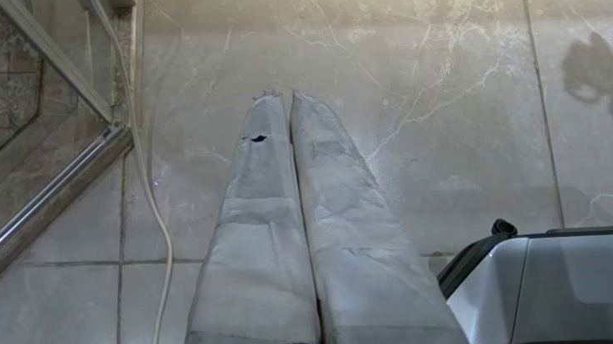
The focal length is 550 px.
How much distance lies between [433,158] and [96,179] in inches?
18.42

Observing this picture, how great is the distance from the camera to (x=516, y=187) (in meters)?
0.794

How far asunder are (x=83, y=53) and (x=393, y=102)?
1.415 feet

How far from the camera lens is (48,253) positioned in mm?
702

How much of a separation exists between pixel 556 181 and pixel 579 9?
0.270 meters

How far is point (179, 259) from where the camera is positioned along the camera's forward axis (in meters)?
0.722

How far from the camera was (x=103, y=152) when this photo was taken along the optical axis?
0.702 m

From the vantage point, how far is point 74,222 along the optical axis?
715 mm

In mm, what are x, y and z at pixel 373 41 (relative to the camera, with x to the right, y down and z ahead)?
(96, -193, 815)

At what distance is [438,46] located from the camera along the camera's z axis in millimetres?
824

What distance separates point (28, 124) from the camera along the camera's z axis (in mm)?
718

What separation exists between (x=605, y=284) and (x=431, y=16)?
18.10 inches

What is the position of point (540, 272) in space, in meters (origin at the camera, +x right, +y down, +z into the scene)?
(0.202, 0.087, 0.517)

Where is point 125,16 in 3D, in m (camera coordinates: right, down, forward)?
(-0.258, -0.221, 0.742)

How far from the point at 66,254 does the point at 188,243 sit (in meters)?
0.163

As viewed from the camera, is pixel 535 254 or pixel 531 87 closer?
pixel 535 254

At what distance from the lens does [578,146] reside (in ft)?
2.672

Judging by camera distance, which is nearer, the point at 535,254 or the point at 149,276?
the point at 535,254

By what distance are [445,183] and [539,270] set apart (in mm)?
277

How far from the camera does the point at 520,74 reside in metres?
0.828
